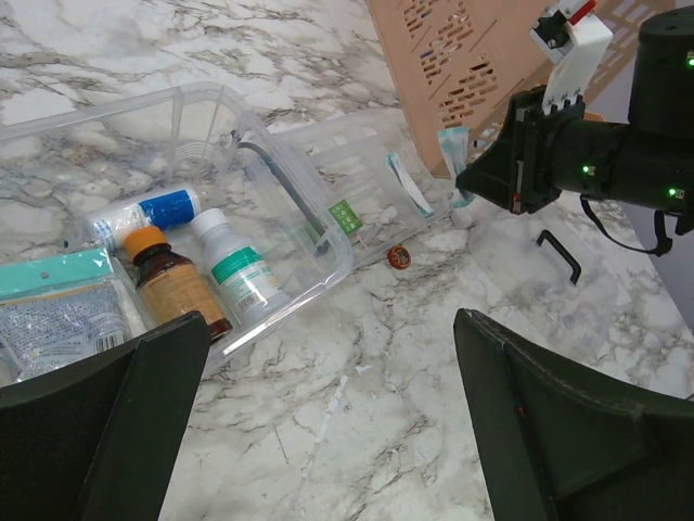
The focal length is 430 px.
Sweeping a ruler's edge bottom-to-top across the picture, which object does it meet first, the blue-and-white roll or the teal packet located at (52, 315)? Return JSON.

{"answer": "the teal packet"}

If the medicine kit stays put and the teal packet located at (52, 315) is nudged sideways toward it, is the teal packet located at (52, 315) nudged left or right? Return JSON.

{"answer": "right"}

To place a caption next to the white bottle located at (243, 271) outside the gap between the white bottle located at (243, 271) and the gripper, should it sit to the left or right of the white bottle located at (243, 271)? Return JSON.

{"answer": "left"}

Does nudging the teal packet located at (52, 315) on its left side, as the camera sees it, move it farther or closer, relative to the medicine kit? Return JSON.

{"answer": "closer"}

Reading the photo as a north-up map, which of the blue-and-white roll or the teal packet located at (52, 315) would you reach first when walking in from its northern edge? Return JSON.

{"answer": "the blue-and-white roll"}

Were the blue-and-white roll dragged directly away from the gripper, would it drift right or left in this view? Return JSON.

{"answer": "left"}

